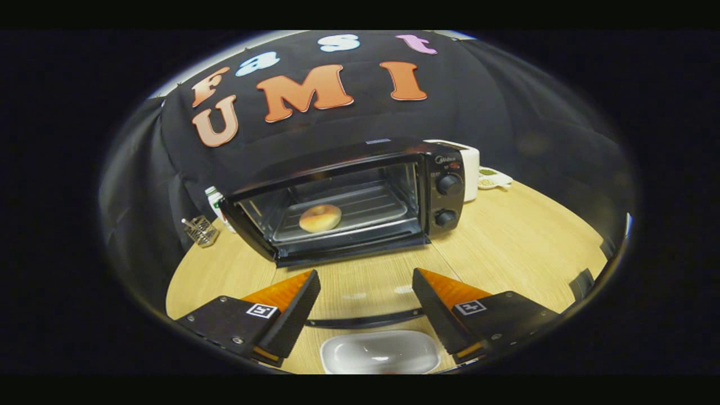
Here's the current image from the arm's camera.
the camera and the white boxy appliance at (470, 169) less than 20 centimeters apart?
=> no
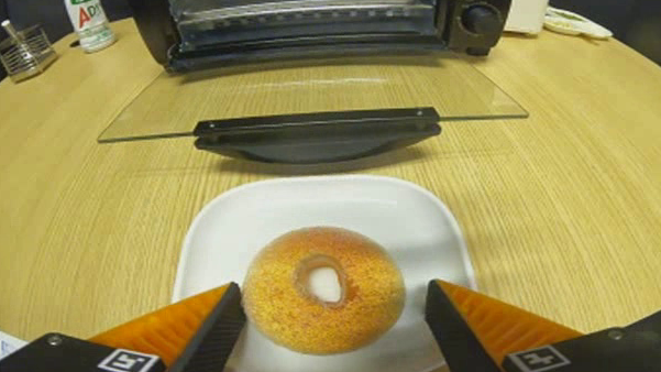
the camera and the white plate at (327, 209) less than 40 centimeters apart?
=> yes
